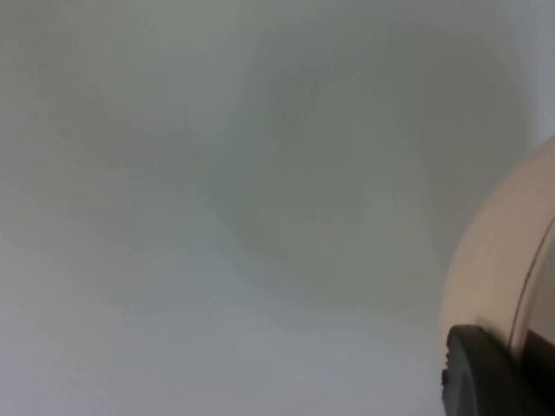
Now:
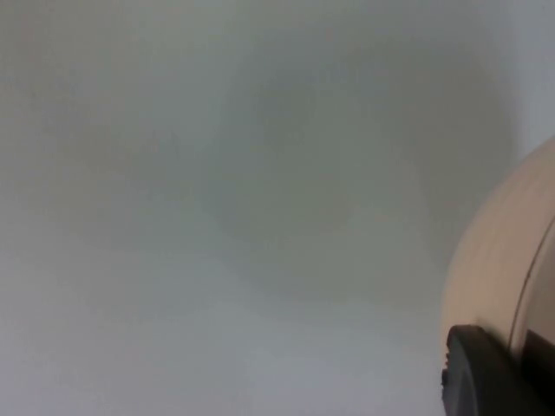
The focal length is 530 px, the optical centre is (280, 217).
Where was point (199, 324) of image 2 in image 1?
[213, 296]
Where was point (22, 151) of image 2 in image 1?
[30, 122]
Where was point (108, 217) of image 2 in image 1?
[119, 190]
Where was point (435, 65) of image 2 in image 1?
[452, 28]
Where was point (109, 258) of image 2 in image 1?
[121, 231]
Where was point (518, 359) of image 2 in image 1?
on the gripper
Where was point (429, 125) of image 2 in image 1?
[445, 90]
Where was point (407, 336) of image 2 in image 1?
[422, 307]
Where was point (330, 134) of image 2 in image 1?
[343, 102]
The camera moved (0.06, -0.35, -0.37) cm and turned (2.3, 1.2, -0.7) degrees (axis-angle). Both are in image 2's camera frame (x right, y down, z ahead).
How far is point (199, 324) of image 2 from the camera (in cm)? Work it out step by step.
In image 1: (213, 296)
Lens distortion: small
Corrected for the turn = (213, 296) rotated by (-2.3, -1.2, 0.7) degrees = (200, 317)
Shift in y = 317 - 324 = -7 px, too small to triangulate
Depth ≈ 22.6 cm
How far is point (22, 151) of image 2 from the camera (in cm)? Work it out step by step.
In image 1: (30, 122)
Lens distortion: small
Corrected for the turn = (30, 122) rotated by (-2.3, -1.2, 0.7) degrees = (19, 140)
Shift in y = 140 - 151 = -11 px
Pixels from centre = 140 - 217 = -77 px
Depth = (focal length · move down - pixels from centre · move ahead) / shift = (530 · (-0.35) - (-77) · (-0.37)) / (-11) = (-185.5 - 28.49) / (-11) = -213.99 / (-11) = 19.5 cm
